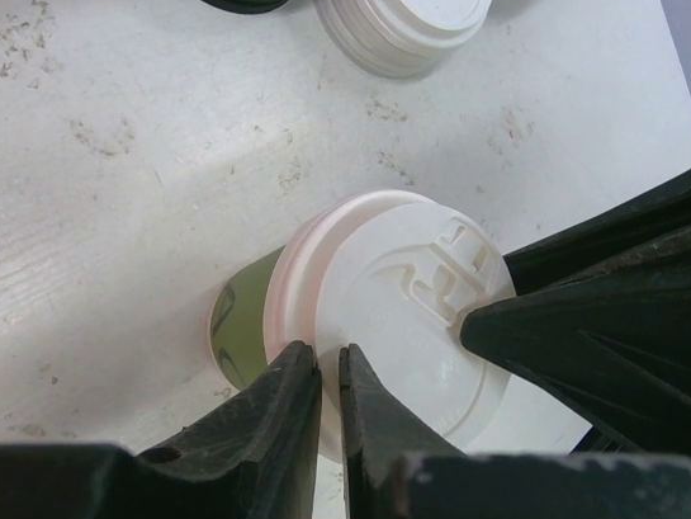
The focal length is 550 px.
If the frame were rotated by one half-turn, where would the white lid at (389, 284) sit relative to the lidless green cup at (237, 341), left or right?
left
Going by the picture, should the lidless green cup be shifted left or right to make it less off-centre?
right
